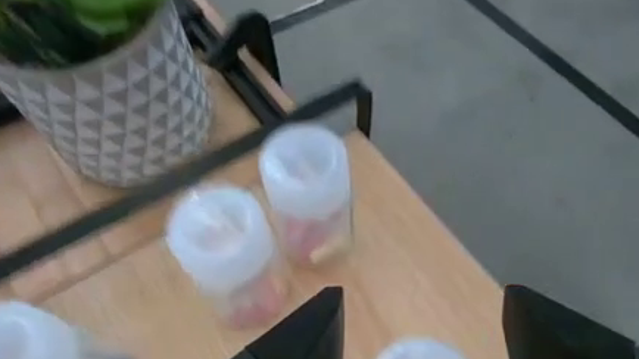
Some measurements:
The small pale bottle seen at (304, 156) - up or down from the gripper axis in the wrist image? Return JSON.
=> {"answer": "up"}
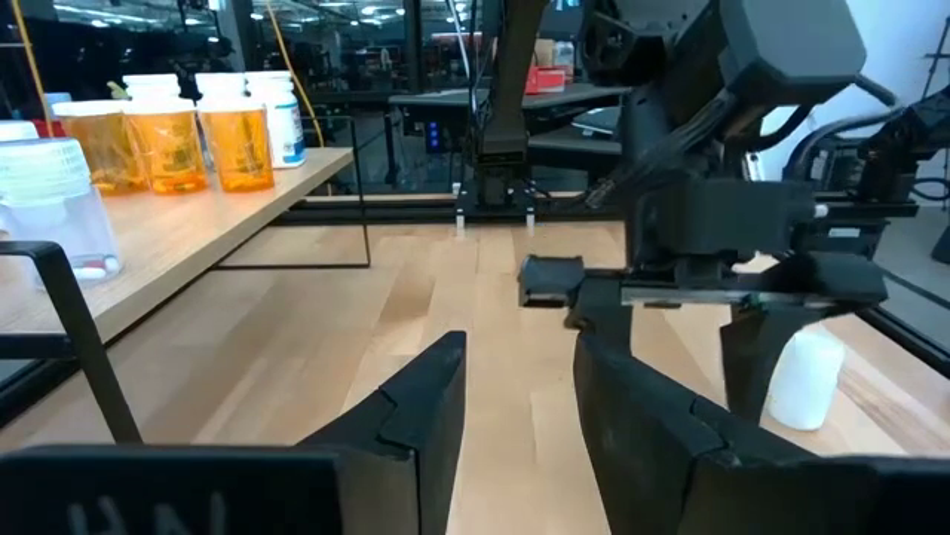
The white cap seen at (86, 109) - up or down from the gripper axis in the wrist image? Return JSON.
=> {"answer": "up"}
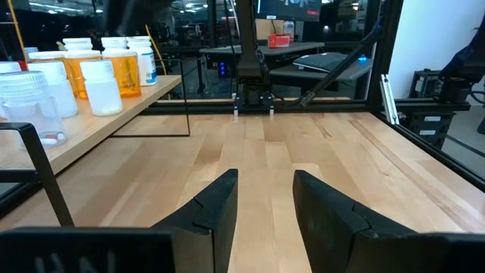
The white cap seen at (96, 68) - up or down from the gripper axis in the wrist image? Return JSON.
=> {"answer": "up"}
